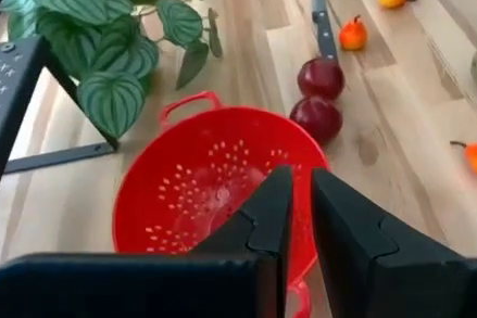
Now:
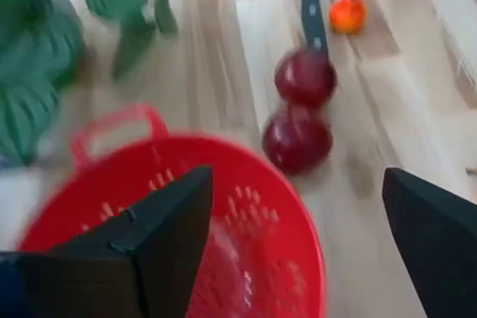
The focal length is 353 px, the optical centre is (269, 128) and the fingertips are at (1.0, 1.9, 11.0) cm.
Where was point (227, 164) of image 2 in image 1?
[267, 128]
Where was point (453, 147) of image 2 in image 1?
[440, 127]
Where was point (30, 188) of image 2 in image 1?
[117, 165]
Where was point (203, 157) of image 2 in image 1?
[250, 123]
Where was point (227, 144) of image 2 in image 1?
[268, 112]
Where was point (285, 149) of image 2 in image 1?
[305, 124]
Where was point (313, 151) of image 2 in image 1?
[328, 127]
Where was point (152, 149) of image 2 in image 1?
[215, 116]
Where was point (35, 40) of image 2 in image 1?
[130, 58]
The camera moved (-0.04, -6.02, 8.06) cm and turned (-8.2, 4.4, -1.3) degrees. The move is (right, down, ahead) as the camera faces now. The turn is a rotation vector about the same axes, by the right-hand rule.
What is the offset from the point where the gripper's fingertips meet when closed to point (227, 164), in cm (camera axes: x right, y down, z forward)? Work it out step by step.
In image 1: (267, 128)
Lens distortion: small
Corrected for the turn = (267, 128) rotated by (8.2, -4.4, 1.3) degrees = (240, 77)
Parallax in y = 77 - 164 = -87 px
Pixels from centre = 77 - 128 = -51 px
Depth = (focal length * move down - pixels from centre * move ahead) / parallax = (353 * (-6.02) - (-51) * 8.06) / (-87) = (-2125.06 - (-411.06)) / (-87) = -1714 / (-87) = 19.7 cm
Right of the camera = (x - centre x) * depth / focal length = (227 - 269) * 19.7 / 353 = -2.3 cm
Down from the camera = (y - centre y) * depth / focal length = (164 - 128) * 19.7 / 353 = 2.0 cm
From the fingertips = (right, down, depth) - fingertips = (-2.3, 2.0, 19.7) - (1.0, 1.9, 11.0) = (-3.3, 0.1, 8.7) cm
Would closing now pinch that exact spot? no
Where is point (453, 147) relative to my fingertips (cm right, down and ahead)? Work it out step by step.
In image 1: (440, 127)
Lens distortion: small
Corrected for the turn = (440, 127) rotated by (8.2, -4.4, 1.3) degrees = (410, 80)
Parallax in y = 80 - 147 = -67 px
Pixels from centre = 80 - 128 = -48 px
Depth = (focal length * move down - pixels from centre * move ahead) / parallax = (353 * (-6.02) - (-48) * 8.06) / (-67) = (-2125.06 - (-386.88)) / (-67) = -1738.18 / (-67) = 25.9 cm
Right of the camera = (x - centre x) * depth / focal length = (453 - 269) * 25.9 / 353 = 13.5 cm
Down from the camera = (y - centre y) * depth / focal length = (147 - 128) * 25.9 / 353 = 1.4 cm
From the fingertips = (right, down, depth) - fingertips = (13.5, 1.4, 25.9) - (1.0, 1.9, 11.0) = (12.5, -0.5, 14.9) cm
Would closing now pinch that exact spot? no
